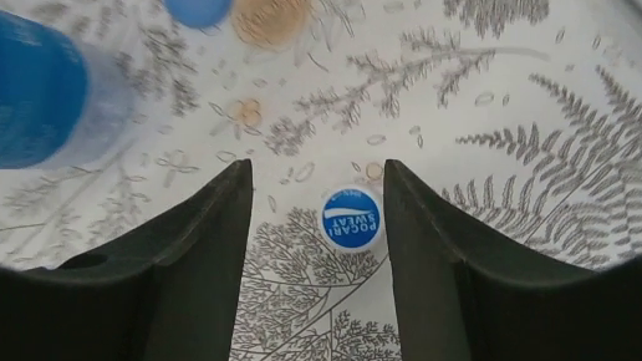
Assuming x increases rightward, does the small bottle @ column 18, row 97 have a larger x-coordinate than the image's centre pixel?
no

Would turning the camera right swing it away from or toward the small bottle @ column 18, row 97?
away from

